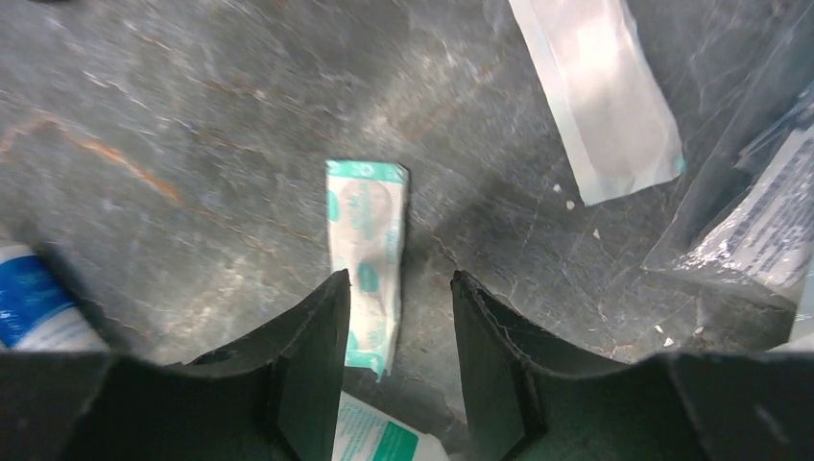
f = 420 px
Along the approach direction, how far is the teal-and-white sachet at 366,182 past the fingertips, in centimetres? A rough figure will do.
3 cm from the fingertips.
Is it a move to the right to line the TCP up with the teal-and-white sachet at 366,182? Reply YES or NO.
NO.
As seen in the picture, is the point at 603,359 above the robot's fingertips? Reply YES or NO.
NO.
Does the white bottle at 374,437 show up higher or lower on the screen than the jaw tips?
In the image, the white bottle at 374,437 appears lower than the jaw tips.
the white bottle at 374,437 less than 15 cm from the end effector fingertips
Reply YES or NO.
YES.
